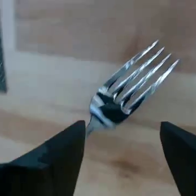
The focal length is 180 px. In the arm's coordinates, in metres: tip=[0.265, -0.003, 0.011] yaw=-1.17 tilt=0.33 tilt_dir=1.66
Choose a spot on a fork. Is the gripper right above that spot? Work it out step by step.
Fork: at (131, 90)
Where the gripper would land: (131, 116)
Offset right in the picture ≈ -0.001 m
Offset up in the picture ≈ 0.019 m
Picture right, in the arm's axes = (cos(yaw), sin(yaw)) = (cos(-1.17), sin(-1.17)) = (0.390, -0.921)
Picture up, in the arm's axes = (-sin(yaw), cos(yaw)) = (0.921, 0.390)
Move = offset right × picture right + offset up × picture up = -0.001 × (0.390, -0.921) + 0.019 × (0.921, 0.390) = (0.017, 0.008) m
Target = tip + move = (0.265, -0.003) + (0.017, 0.008) = (0.282, 0.005) m
Length of the move = √(0.017² + 0.008²) = 0.019 m
Lined up (within 0.02 m)? 0.019 < 0.02, so yes
